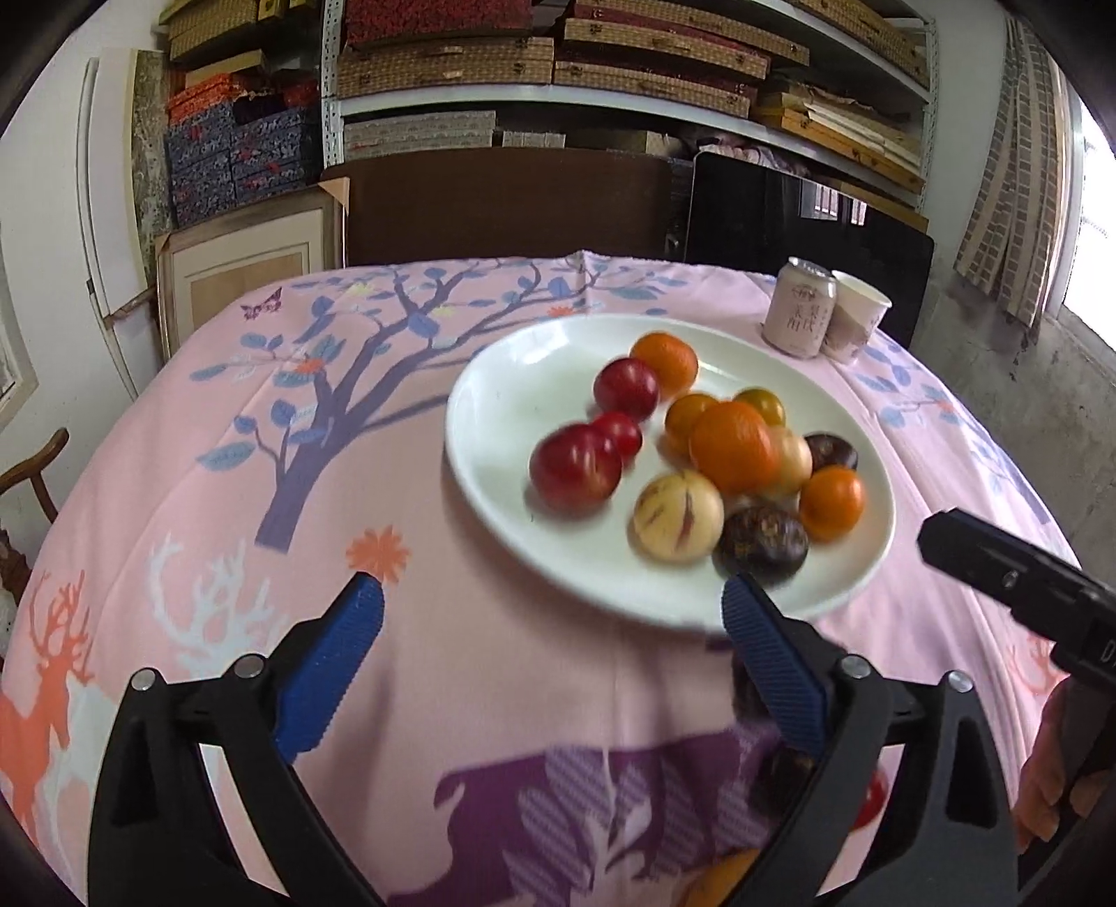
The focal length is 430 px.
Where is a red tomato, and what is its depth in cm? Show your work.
Position in the image: (626, 385)
Edges: (596, 378), (658, 396)
Span in pixels = √((658 − 596)² + (396 − 378)²) = 65 px
Actual span ≈ 3.7 cm
Depth = focal length × actual span ÷ span in pixels = 430 × 3.7 ÷ 65 = 24.5 cm
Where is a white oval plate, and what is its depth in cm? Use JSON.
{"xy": [529, 385], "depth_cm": 26.7}
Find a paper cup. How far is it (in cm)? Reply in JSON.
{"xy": [862, 307], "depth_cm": 32.3}
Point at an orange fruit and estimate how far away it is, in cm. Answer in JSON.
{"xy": [734, 451], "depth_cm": 17.5}
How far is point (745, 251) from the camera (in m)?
0.95
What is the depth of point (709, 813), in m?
0.11
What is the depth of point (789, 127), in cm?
75.8
